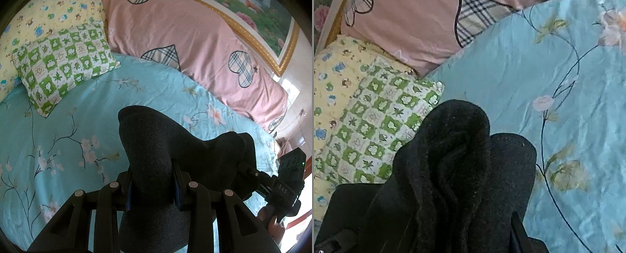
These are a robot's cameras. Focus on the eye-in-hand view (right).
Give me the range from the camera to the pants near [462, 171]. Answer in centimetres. It's 11.2 cm away.
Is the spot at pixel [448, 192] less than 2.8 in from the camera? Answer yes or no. No.
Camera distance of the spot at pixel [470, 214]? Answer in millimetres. Its depth is about 97 mm.
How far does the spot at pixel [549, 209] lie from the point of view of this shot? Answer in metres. I'd say 0.212 m.
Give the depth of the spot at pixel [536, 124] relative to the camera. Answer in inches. Roughly 11.7 in from the viewpoint.
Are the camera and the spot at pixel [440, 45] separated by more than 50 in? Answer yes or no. No.
